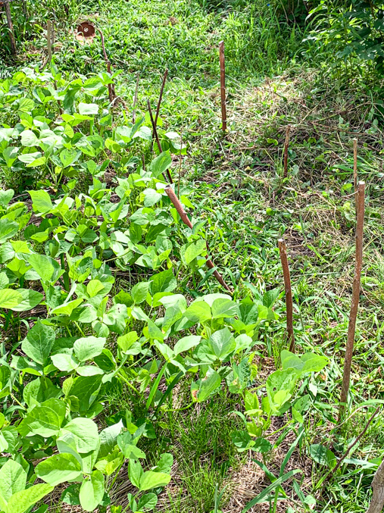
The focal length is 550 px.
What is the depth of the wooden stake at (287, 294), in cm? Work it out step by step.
Edge pixels: (281, 238), (293, 352)
Real size ≈ 32.6 cm
Size in pixels = √((293 - 281)² + (352 - 238)²) = 115 px
Depth = focal length · real size / size in pixels = 550 · 32.6 / 115 = 155.9 cm
